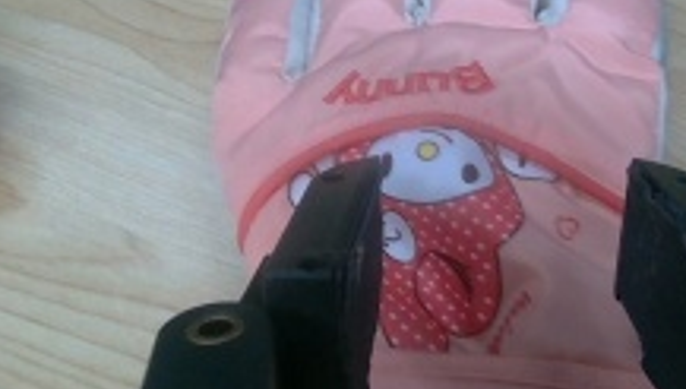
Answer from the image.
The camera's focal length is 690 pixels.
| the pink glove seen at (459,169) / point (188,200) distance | 81mm |
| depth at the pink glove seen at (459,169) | 125mm |
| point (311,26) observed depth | 161mm |
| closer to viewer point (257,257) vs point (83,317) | point (257,257) |
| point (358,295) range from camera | 80mm |
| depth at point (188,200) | 179mm |
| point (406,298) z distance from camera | 119mm |
